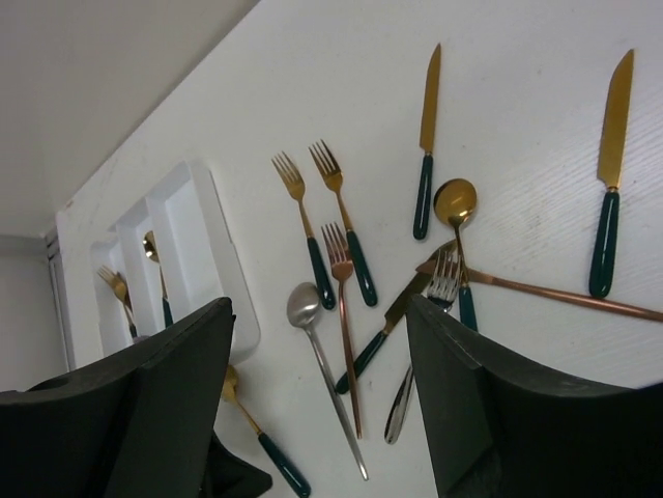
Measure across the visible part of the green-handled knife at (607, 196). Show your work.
True span ≈ 18.9 cm
Endpoints: (598, 297), (620, 61)
Span in pixels = √((620 - 598)² + (297 - 61)²) = 237 px
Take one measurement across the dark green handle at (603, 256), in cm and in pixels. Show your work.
True span ≈ 8.2 cm
Endpoints: (598, 297), (611, 191)
Span in pixels = √((611 - 598)² + (297 - 191)²) = 107 px
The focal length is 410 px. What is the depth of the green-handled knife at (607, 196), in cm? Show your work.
Distance = focal length × true span / span in pixels = 410 × 18.9 / 237 = 32.7 cm
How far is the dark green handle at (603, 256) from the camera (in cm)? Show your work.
Distance = focal length × true span / span in pixels = 410 × 8.2 / 107 = 31.4 cm
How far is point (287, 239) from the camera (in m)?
0.484
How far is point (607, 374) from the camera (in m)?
0.305
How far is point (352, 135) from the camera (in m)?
0.450
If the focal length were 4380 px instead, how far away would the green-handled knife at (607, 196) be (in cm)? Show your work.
Distance = focal length × true span / span in pixels = 4380 × 18.9 / 237 = 349.3 cm
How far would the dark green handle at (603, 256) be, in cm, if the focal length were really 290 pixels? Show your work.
Distance = focal length × true span / span in pixels = 290 × 8.2 / 107 = 22.2 cm
